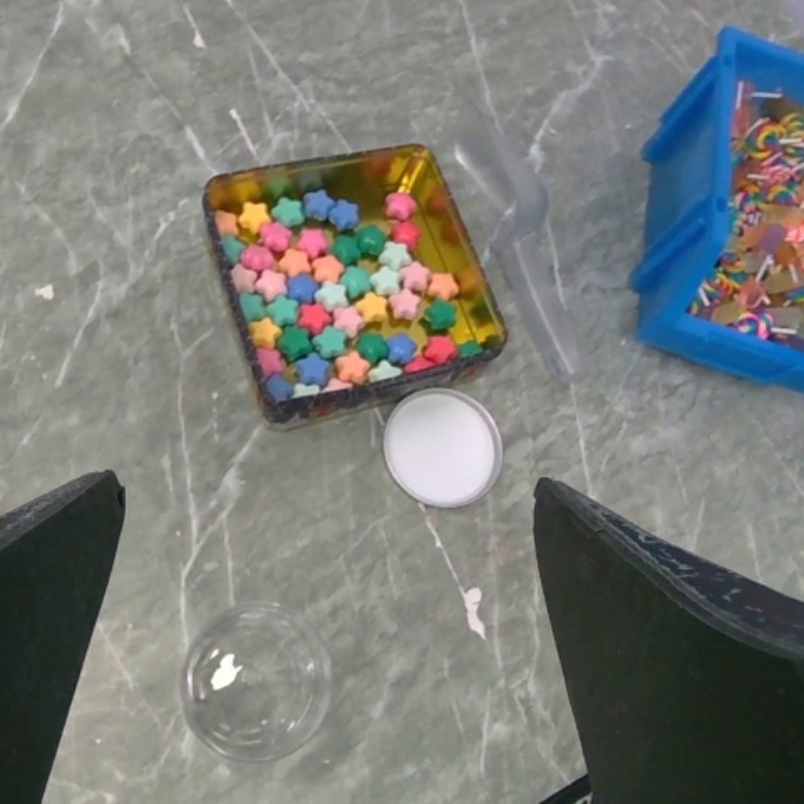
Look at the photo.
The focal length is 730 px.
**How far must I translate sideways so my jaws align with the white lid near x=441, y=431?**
Looks like 6.6 cm to the right.

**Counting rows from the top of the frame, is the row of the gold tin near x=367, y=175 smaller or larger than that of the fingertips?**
The row number is smaller for the gold tin near x=367, y=175.

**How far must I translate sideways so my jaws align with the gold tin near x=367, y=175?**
Looks like 1.3 cm to the right.

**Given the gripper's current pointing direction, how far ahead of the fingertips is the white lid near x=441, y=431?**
About 23.0 cm.

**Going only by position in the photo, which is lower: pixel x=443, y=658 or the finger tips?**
Pixel x=443, y=658 is lower in the photo.

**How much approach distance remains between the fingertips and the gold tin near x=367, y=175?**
39.5 cm in the pointing direction.

